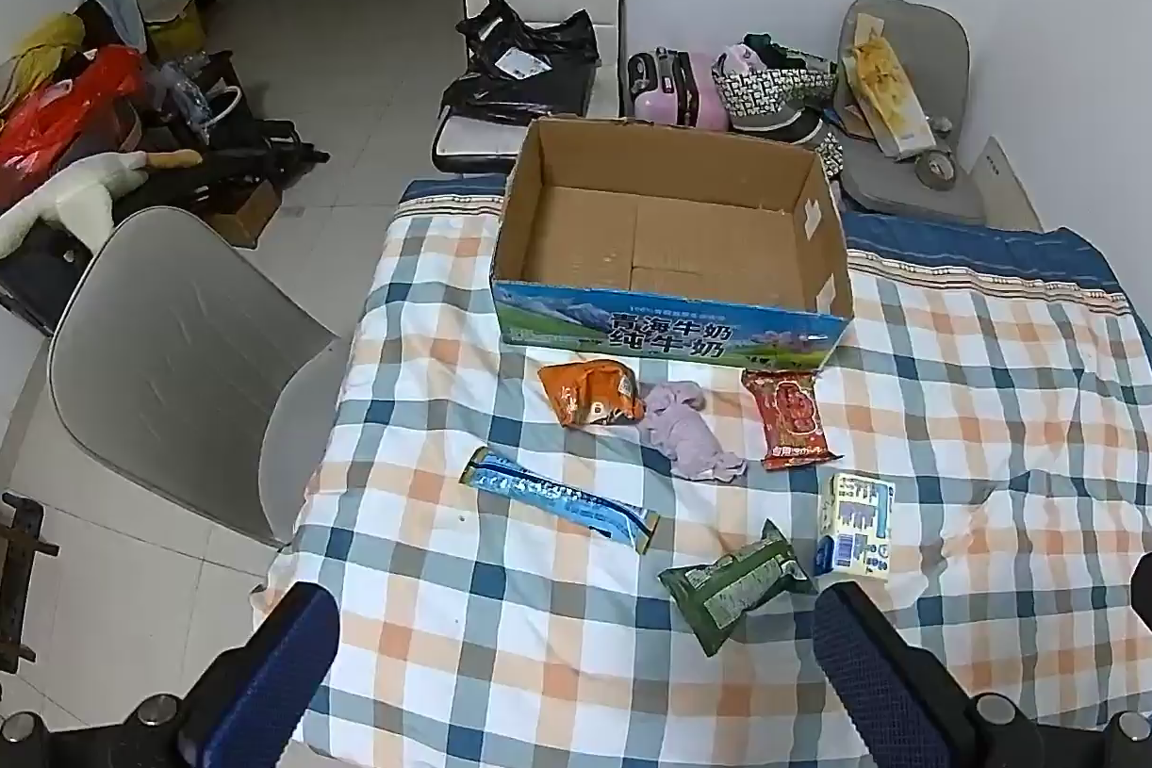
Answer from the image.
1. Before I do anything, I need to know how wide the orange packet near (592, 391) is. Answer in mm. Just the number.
91
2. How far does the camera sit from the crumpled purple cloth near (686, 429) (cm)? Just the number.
54.9
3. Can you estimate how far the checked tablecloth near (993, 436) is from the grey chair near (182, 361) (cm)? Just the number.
108.4
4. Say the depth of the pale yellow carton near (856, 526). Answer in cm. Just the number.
47.8
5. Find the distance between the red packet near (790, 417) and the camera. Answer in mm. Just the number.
555
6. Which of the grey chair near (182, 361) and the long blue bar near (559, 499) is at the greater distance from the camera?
grey chair
